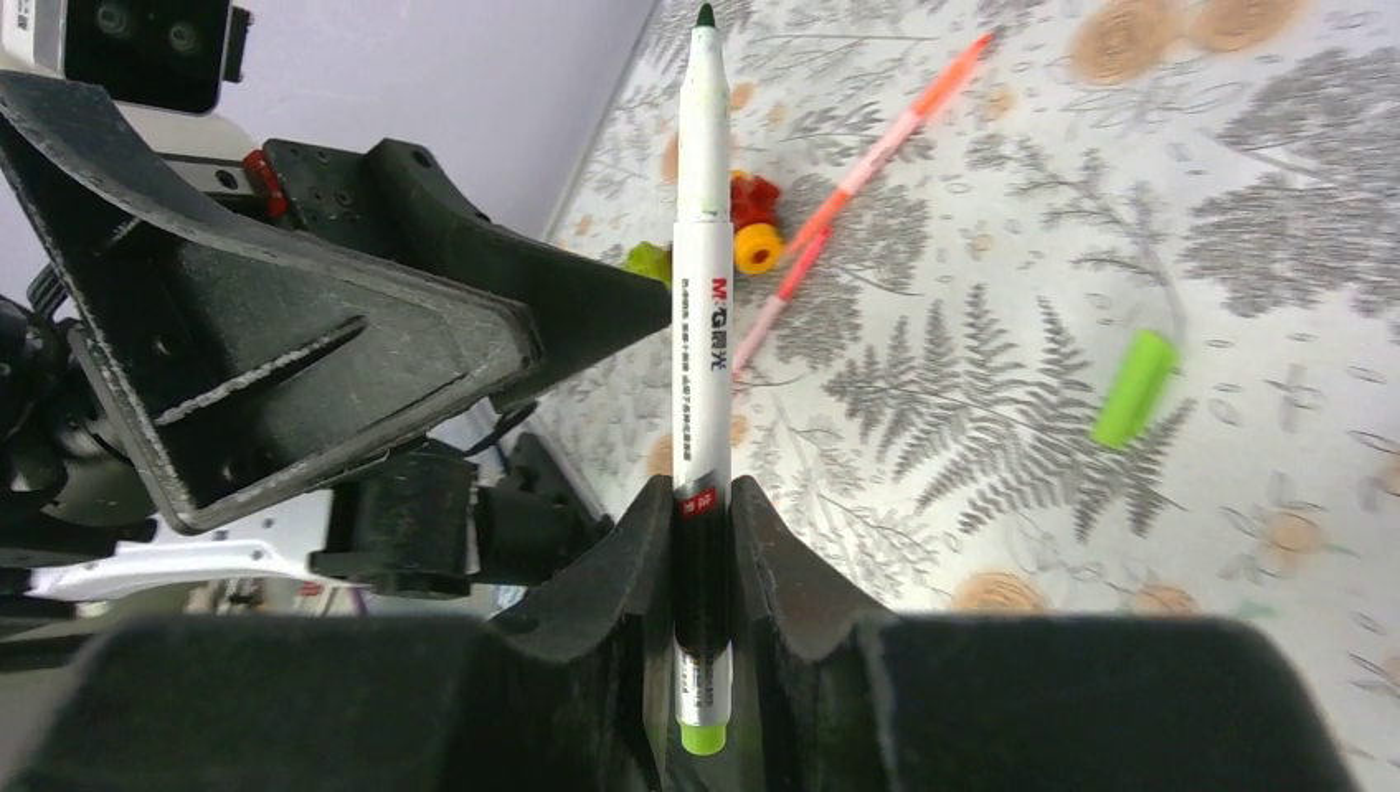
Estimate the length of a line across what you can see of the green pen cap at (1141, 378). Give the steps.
True size ≈ 4.3 cm
Edges: (1107, 448), (1163, 335)
Size in pixels = √((1163 - 1107)² + (448 - 335)²) = 126 px
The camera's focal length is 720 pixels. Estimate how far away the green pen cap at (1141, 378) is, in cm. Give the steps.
Depth = focal length × true size / size in pixels = 720 × 4.3 / 126 = 24.6 cm
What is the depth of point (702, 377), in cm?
11.9
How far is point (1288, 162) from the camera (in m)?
0.233
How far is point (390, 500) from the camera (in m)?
0.388
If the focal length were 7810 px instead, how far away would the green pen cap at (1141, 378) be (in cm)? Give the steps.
Depth = focal length × true size / size in pixels = 7810 × 4.3 / 126 = 266.5 cm
